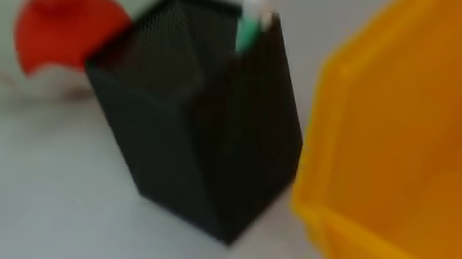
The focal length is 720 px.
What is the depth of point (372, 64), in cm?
29.7
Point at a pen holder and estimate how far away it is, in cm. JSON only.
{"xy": [203, 118], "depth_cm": 32.6}
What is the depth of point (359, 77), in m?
0.29
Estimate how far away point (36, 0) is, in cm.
49.7
